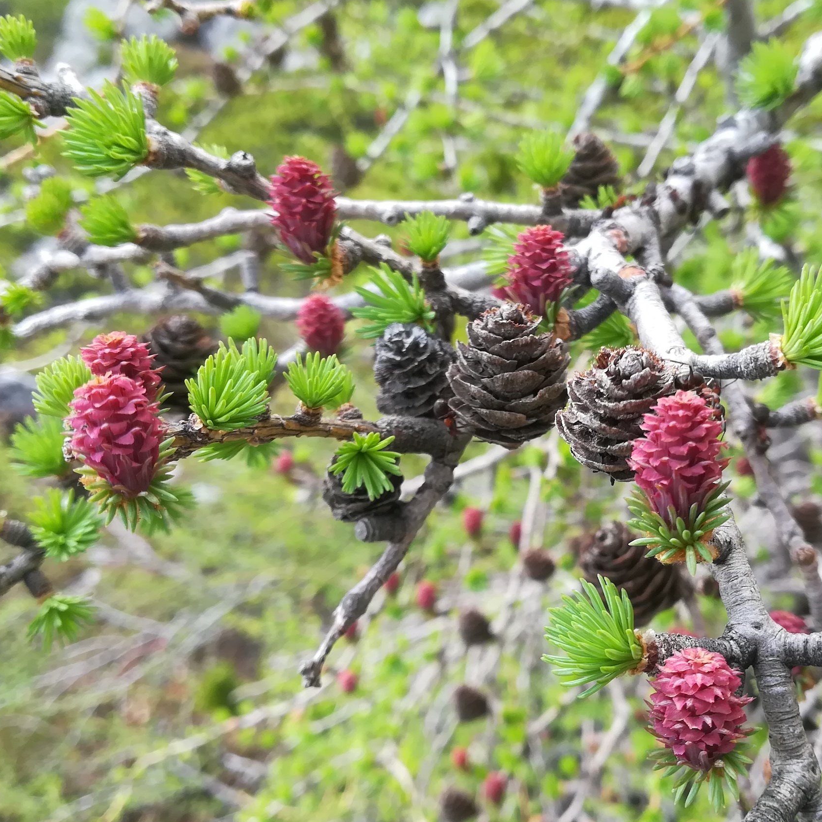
Judging by the image, how wide do you think the brown mature cone @ 508,377 is? Answer in cm.
Answer: 2.2 centimetres.
